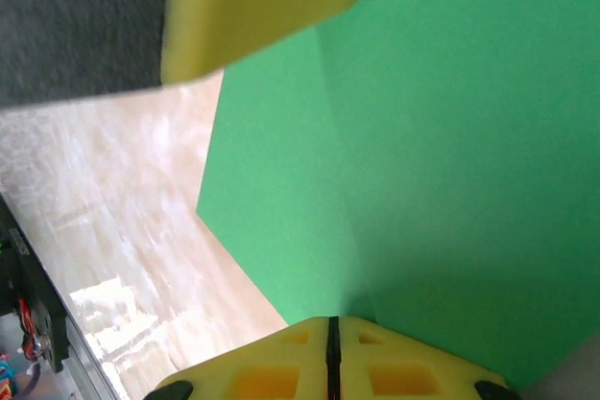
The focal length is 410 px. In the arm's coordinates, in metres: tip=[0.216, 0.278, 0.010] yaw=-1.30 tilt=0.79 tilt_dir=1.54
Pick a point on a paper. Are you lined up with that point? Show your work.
Paper: at (459, 168)
Where the gripper would land if it went straight down: (344, 333)
Error right in the image ~ 0.025 m
Error up in the image ~ 0.043 m
Image right, in the arm's axes = (cos(yaw), sin(yaw)) = (cos(-1.30), sin(-1.30)) = (0.267, -0.964)
Image up, in the arm's axes = (-sin(yaw), cos(yaw)) = (0.964, 0.267)
Move = error right * image right + error up * image up = 0.025 * (0.267, -0.964) + 0.043 * (0.964, 0.267) = (0.048, -0.013) m
New position = tip + move = (0.216, 0.278) + (0.048, -0.013) = (0.264, 0.265) m
Length of the move = sqrt(0.048**2 + (-0.013)**2) = 0.050 m
Lined up (within 0.02 m)? 0.050 >= 0.02, so no
